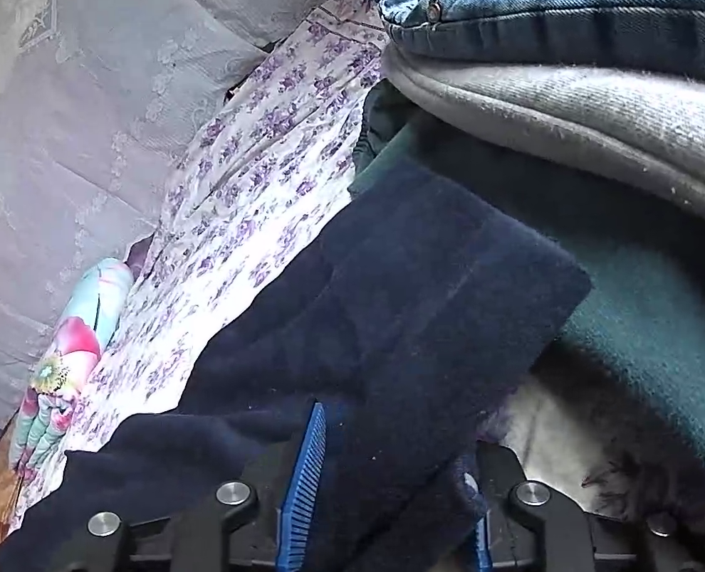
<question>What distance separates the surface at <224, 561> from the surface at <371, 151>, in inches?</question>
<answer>10.2 inches</answer>
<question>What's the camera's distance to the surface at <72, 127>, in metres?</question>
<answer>0.779 metres</answer>
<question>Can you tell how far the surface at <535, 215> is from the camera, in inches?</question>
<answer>4.6 inches</answer>
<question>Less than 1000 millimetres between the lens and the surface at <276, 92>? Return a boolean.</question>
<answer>True</answer>
